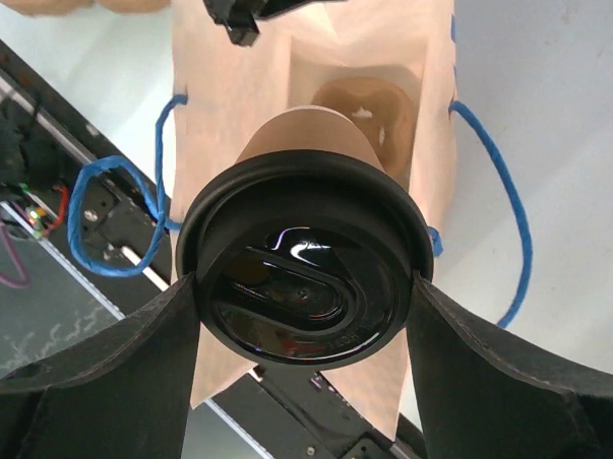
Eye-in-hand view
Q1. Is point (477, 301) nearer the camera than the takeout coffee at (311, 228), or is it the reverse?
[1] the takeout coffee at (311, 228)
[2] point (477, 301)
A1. 1

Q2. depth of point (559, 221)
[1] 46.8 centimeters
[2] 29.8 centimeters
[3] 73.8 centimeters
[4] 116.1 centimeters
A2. 1

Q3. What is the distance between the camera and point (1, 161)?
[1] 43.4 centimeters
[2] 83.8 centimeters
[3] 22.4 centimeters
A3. 1

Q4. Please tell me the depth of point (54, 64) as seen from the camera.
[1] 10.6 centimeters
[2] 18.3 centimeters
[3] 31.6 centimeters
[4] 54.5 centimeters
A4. 4

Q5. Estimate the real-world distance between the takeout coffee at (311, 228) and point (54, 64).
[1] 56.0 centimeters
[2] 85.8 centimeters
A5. 1

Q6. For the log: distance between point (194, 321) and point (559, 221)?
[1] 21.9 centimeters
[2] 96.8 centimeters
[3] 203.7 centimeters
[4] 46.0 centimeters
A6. 4

